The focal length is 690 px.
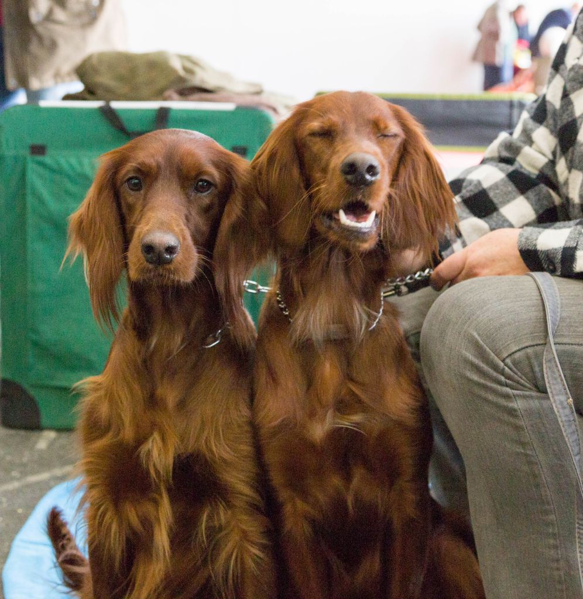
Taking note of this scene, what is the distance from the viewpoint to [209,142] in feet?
4.43

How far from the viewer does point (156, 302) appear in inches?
51.5

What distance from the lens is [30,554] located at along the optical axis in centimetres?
169

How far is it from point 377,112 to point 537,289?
44 centimetres

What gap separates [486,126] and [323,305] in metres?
1.61

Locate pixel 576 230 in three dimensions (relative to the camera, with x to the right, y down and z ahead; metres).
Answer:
(0.50, -0.12, 1.21)

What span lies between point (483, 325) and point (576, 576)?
1.34 ft

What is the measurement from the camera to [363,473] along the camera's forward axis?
4.08 ft

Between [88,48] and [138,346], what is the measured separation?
203cm

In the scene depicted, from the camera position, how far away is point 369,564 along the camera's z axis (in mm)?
1333

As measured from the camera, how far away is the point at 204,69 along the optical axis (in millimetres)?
2504

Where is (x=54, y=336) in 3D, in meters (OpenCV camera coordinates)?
(-0.81, 0.13, 2.34)

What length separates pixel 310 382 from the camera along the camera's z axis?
49.7 inches

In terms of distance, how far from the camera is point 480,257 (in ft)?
4.42

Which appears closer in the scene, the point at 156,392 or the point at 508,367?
the point at 508,367

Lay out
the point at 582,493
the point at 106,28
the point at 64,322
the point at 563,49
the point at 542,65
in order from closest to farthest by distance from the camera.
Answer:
the point at 582,493
the point at 563,49
the point at 64,322
the point at 106,28
the point at 542,65

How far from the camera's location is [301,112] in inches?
51.9

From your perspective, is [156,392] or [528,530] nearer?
[528,530]

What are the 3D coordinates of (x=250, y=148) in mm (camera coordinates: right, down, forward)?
(-128, -478, 2168)

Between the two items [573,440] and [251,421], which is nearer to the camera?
[573,440]

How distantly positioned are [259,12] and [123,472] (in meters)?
5.01

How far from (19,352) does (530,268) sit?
1787 mm

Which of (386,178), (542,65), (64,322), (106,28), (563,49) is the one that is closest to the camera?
(386,178)
